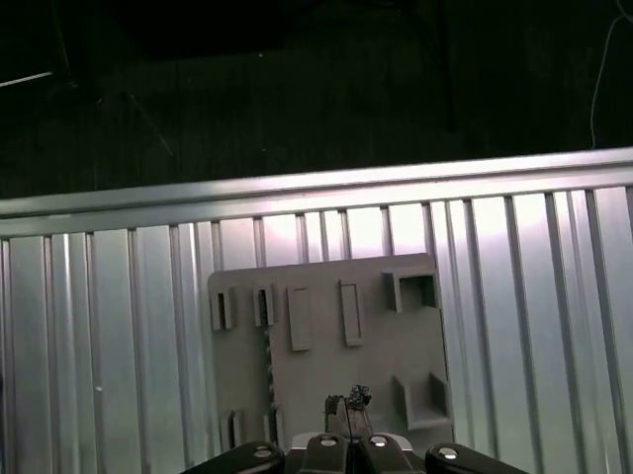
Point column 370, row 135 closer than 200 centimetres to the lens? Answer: Yep.
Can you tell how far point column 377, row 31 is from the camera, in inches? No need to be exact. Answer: 48 inches.
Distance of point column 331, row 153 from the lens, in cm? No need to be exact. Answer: 118 centimetres.
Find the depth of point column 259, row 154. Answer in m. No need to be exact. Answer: 1.17 metres.
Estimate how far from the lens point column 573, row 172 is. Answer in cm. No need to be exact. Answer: 37 centimetres.
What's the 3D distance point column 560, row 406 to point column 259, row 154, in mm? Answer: 998 millimetres.
